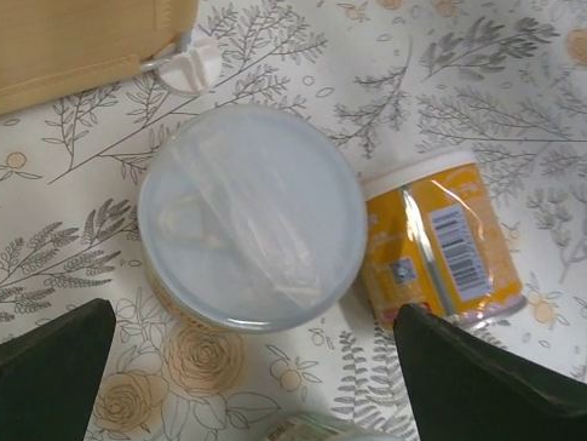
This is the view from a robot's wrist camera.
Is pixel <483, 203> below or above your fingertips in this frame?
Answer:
Above
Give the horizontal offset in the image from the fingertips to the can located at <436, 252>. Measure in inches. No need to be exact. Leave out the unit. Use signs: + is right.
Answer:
+3
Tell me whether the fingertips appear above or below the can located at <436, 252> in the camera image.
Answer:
Below
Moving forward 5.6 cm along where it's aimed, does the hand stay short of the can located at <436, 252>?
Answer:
No
